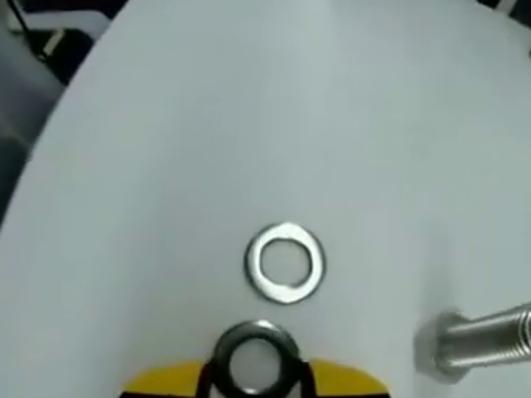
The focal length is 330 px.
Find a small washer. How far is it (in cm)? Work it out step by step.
Pixel: (287, 231)
Opposite edges: (285, 223), (285, 303)
Size in pixels = 303 - 223 = 80 px
Actual size ~ 3.6 cm
Distance = focal length * actual size / size in pixels = 330 * 3.6 / 80 = 14.8 cm
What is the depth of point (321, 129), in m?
0.18
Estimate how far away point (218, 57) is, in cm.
20.1
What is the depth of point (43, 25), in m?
0.44
